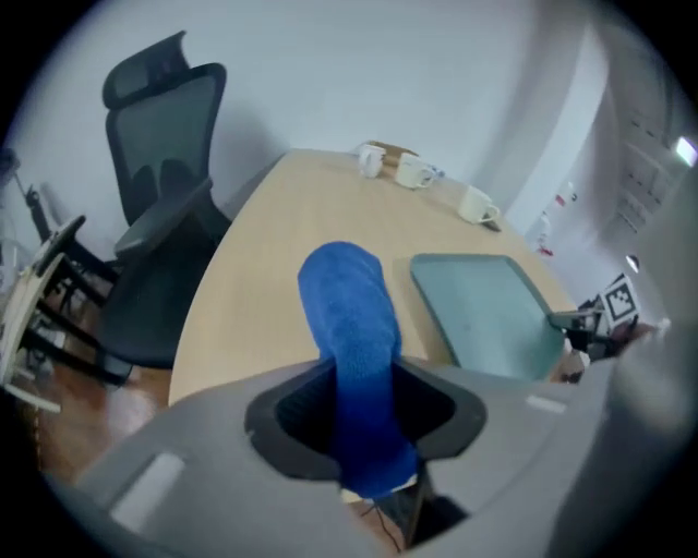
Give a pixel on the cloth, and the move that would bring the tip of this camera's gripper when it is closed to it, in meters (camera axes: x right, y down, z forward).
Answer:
(347,317), offset (-0.012, -0.027, -0.007)

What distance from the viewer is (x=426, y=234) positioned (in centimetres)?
30.3

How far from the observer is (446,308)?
0.625 ft

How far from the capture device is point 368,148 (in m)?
0.39

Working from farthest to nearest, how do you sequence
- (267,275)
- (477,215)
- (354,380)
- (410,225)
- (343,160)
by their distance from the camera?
1. (343,160)
2. (477,215)
3. (410,225)
4. (267,275)
5. (354,380)

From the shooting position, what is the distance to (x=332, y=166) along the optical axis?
469mm

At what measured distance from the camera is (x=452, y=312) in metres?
0.19

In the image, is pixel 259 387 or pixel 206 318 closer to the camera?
pixel 259 387

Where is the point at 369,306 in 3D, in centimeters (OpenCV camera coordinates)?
(1.0, 2.1, 10.7)

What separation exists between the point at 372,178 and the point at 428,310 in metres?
0.44

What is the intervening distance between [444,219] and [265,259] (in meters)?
0.41

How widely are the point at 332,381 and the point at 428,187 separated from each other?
661mm

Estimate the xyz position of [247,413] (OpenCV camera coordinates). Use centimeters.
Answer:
(-3.8, 4.9, 4.2)

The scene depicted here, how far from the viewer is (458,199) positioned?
0.55 meters

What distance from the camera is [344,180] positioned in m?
0.40

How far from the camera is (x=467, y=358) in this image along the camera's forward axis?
0.15 metres

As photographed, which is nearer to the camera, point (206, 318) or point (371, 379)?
point (371, 379)

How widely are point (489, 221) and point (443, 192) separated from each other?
21.6cm
